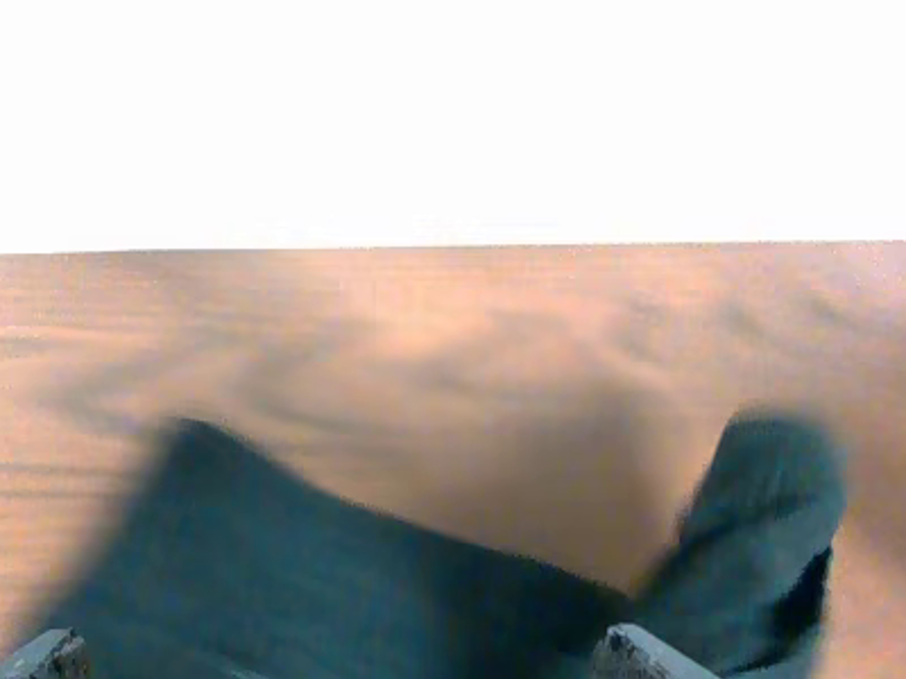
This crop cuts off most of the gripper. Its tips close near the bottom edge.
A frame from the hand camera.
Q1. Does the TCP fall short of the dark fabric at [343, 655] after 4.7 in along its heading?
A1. Yes.

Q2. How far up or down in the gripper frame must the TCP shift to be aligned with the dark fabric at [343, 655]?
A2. Down: 7.1 in.

